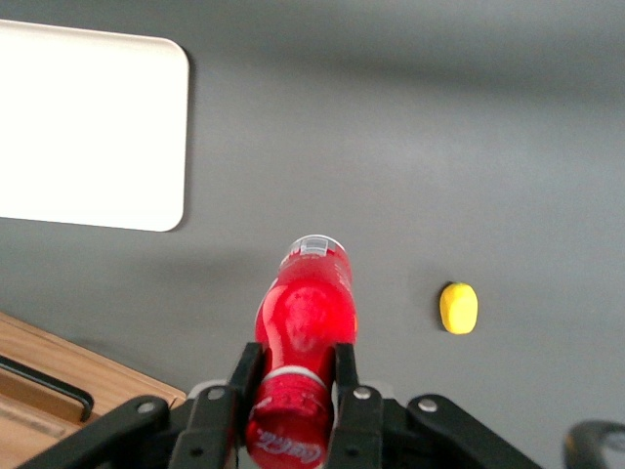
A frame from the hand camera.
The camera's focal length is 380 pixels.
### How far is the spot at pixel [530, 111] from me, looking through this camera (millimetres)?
Roughly 555 millimetres.

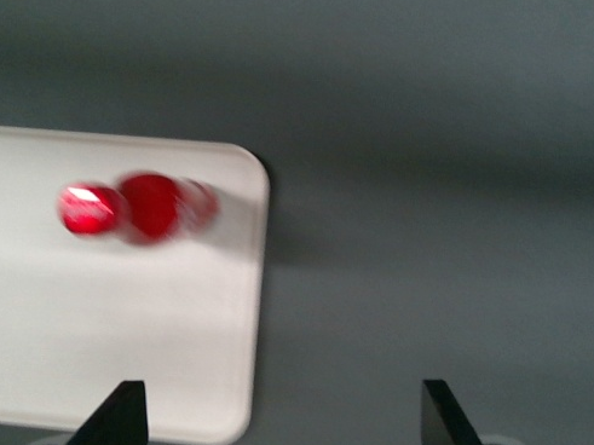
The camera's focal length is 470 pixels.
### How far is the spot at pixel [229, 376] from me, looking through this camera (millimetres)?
Roughly 423 millimetres.

